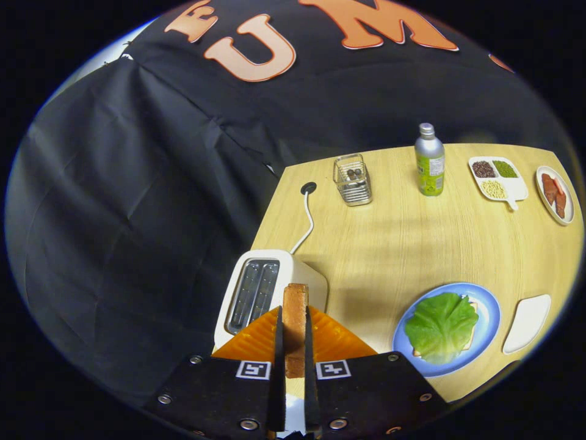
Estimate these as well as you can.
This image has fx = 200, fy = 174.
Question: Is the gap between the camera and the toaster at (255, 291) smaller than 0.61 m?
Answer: Yes

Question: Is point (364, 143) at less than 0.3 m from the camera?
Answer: No

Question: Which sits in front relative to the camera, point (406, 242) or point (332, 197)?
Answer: Point (406, 242).

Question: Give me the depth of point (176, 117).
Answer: Estimated at 0.678 m.

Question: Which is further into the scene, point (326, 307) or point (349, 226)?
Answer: That's point (349, 226).

